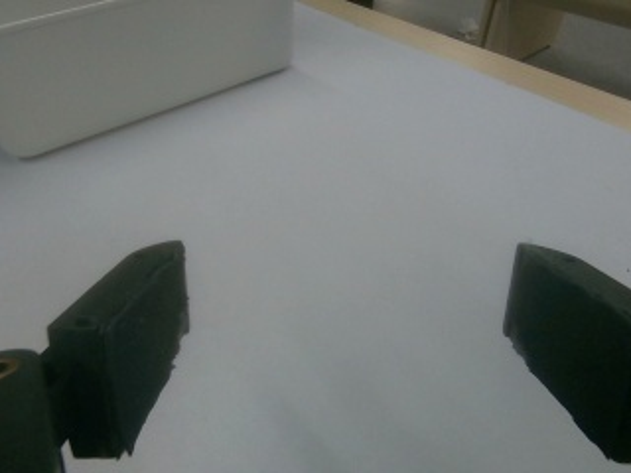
Say the depth of the spot at 482,381. Report lengths in inches. Reply in plain English.
=> Roughly 7.7 inches.
In terms of depth, which comes first from the camera: the spot at 598,351 or the spot at 503,194? Reply in plain English.
=> That would be the spot at 598,351.
Which has the larger distance to the camera, the spot at 442,127 or the spot at 365,52? Reply in plain English.
=> My answer is the spot at 365,52.
Of the spot at 344,58 and the spot at 247,172, which one is farther from the camera? Reply in plain English.
=> the spot at 344,58
What's the length of the vector from the spot at 598,351 to the spot at 503,194 in inches? Reply in plain English.
=> 9.2 inches or so.
How much distance lies between the spot at 442,127 and the spot at 365,52, point to point in inches? Reply in plain English.
=> Roughly 6.0 inches in a straight line.
